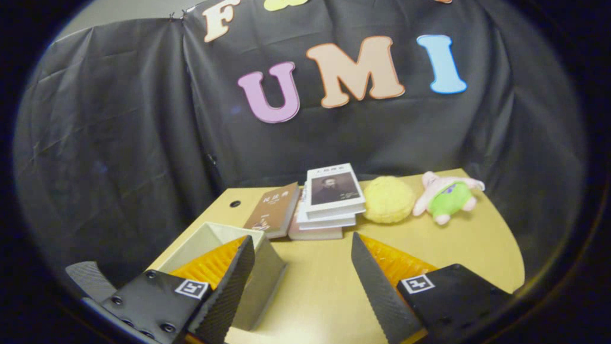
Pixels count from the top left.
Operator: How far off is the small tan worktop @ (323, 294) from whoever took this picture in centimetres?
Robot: Around 37.2 centimetres.
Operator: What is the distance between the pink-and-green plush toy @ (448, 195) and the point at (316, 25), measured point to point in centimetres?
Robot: Around 93.0 centimetres.
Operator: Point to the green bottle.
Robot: I can't find the green bottle in this picture.
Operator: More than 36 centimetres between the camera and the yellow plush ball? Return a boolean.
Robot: True
